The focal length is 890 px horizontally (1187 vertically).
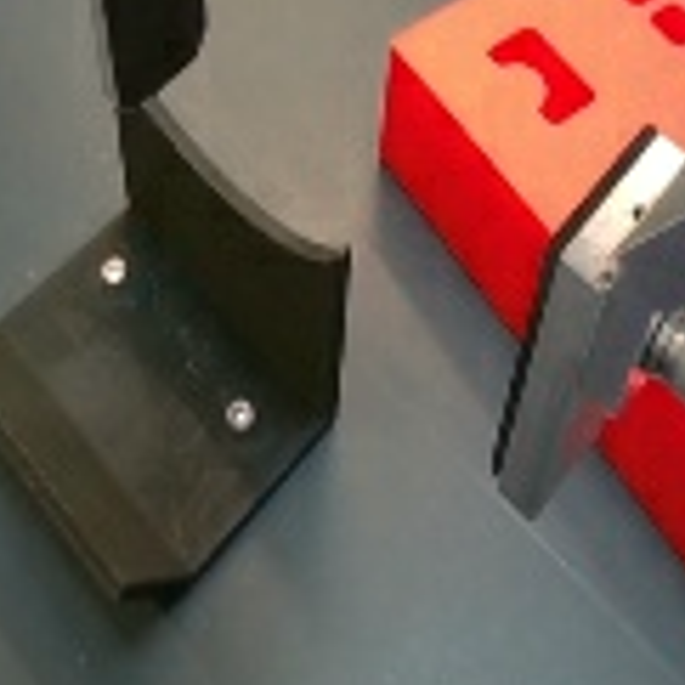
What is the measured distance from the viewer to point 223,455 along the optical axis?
0.329 metres

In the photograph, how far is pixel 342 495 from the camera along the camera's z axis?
0.332 metres

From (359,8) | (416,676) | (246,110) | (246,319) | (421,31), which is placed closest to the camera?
(416,676)

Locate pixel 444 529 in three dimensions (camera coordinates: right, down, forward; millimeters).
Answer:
(37, 52, 328)

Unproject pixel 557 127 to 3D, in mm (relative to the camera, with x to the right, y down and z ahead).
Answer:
(85, -64, 360)

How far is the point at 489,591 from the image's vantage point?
31.8cm

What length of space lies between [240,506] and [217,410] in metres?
0.033

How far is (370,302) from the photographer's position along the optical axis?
0.376 meters

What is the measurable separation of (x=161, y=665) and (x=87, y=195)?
174 mm

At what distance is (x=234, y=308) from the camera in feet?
1.143

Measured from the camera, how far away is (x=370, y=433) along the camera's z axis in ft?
1.137

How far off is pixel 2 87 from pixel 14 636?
8.57 inches

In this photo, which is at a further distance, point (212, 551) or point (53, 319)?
point (53, 319)

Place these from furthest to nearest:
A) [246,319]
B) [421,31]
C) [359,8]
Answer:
[359,8], [421,31], [246,319]

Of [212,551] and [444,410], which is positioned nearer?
[212,551]

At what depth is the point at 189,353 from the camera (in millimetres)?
349

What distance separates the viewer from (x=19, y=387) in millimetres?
321

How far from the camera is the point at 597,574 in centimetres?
32.4

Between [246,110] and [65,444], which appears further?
[246,110]

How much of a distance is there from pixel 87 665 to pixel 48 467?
0.053m

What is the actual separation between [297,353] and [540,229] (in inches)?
3.84

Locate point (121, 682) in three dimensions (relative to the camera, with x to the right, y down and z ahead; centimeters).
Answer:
(-7.5, 8.7, 29.2)

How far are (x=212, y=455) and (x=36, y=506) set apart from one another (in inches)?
2.64
